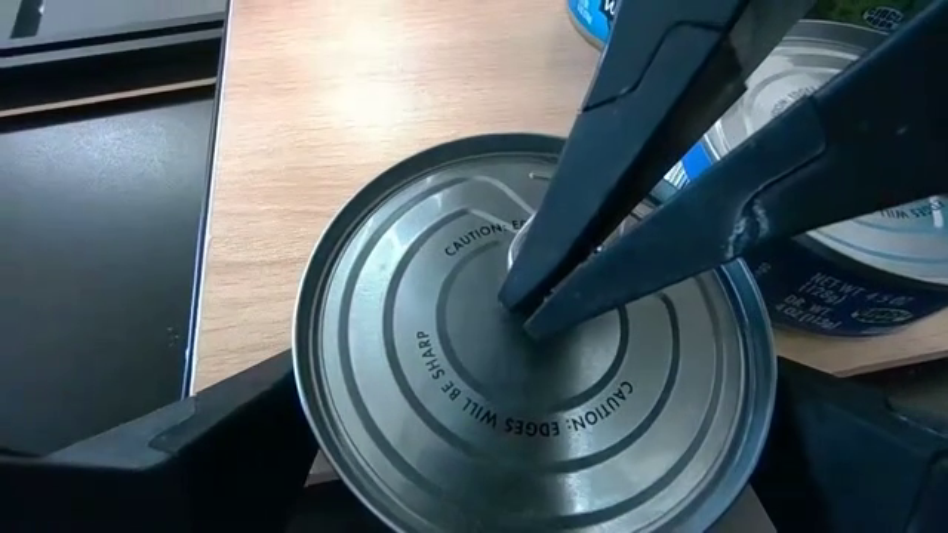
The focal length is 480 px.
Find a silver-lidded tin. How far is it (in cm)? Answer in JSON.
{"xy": [533, 372], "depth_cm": 8.3}
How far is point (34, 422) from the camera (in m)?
0.145
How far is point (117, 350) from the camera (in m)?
0.159
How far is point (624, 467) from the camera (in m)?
0.077
